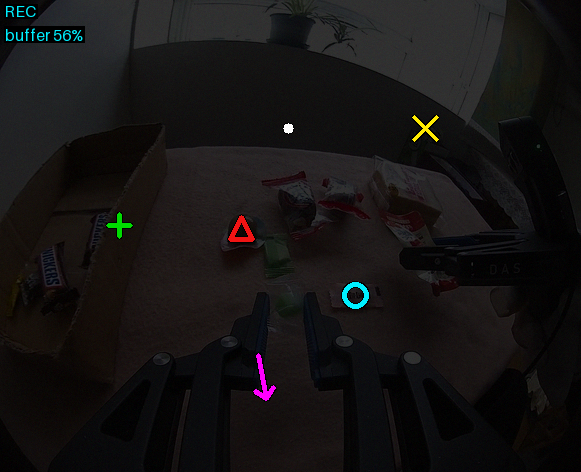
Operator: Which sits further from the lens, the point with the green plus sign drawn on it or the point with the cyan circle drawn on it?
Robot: The point with the cyan circle drawn on it
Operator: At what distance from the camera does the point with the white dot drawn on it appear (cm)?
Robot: 69.8 cm
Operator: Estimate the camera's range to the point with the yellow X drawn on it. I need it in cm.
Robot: 76.6 cm
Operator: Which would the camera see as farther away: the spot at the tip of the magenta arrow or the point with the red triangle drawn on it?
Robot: The point with the red triangle drawn on it
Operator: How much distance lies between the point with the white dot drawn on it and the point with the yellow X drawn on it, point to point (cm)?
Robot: 62.7 cm
